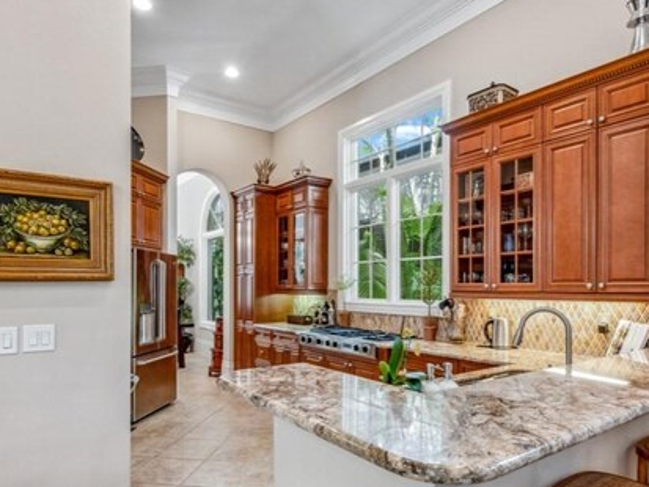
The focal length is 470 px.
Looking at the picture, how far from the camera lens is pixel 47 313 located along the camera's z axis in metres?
2.18

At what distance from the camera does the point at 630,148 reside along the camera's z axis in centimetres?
281

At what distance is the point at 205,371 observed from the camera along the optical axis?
7.38 metres

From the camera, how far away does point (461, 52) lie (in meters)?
4.34

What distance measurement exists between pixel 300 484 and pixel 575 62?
11.3 ft

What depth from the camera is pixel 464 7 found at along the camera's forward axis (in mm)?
4272

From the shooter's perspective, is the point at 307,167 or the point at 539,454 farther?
the point at 307,167

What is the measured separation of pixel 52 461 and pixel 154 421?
2583 millimetres

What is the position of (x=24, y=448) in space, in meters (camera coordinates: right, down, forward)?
(-1.37, 0.94, 2.07)

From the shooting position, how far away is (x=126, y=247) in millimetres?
2437

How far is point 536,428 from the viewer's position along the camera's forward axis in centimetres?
114

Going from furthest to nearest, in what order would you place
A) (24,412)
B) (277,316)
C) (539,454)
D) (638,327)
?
1. (277,316)
2. (638,327)
3. (24,412)
4. (539,454)

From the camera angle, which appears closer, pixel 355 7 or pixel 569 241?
pixel 569 241

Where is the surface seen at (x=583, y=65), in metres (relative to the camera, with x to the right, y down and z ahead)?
(1.85, -1.25, 3.43)

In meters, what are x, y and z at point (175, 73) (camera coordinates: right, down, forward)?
(-1.82, -2.06, 5.92)

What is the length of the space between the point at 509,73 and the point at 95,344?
3629 millimetres

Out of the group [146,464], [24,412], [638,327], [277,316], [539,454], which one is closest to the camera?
[539,454]

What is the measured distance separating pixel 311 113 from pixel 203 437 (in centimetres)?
424

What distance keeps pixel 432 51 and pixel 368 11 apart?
71 cm

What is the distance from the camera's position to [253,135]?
23.0 ft

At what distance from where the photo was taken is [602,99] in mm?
2954

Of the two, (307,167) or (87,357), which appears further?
(307,167)

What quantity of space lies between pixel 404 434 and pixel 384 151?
4.49 metres
